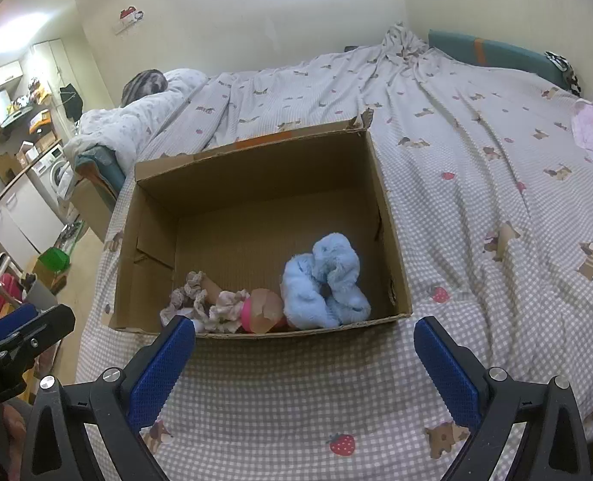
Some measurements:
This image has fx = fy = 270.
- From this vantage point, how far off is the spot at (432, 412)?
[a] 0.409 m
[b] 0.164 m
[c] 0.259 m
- b
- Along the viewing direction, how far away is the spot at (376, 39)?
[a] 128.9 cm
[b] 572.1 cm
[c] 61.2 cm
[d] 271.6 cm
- a
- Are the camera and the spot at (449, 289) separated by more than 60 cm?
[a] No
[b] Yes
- a
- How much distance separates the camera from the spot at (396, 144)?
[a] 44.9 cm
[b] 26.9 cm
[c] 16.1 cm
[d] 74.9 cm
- a
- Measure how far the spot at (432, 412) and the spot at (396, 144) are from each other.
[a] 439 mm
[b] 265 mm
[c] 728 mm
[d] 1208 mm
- a
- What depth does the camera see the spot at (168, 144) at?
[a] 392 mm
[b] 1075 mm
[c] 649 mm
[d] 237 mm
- c
